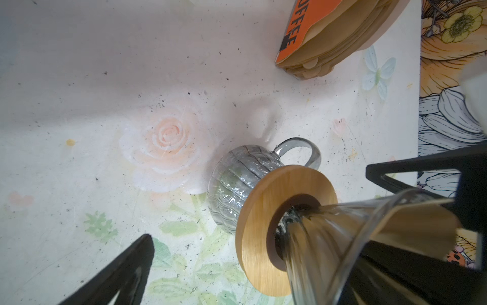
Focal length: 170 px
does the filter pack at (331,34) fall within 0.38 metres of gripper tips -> yep
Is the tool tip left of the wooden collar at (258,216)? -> yep
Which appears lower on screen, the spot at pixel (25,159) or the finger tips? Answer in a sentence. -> In the frame, the finger tips appear lower than the spot at pixel (25,159).
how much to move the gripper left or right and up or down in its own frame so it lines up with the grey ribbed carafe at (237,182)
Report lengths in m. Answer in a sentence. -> You'd move 0.002 metres right and 0.022 metres down.
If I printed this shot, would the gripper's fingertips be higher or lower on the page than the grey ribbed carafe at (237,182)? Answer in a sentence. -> The gripper's fingertips are lower in the shot.
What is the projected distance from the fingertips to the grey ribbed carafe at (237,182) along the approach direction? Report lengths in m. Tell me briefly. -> Still 0.081 metres.
